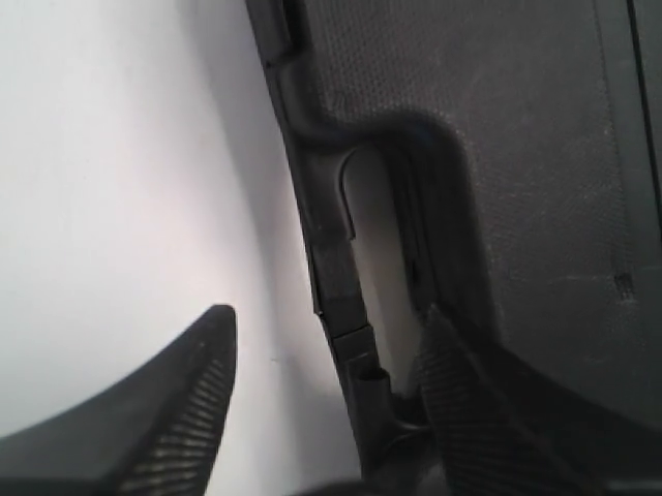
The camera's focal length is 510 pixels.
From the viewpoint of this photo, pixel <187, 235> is 19.4 cm away.
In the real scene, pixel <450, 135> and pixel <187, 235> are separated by 10.4 cm, point to point.
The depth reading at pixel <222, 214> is 19.6 cm.
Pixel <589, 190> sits 16.0 cm from the camera.
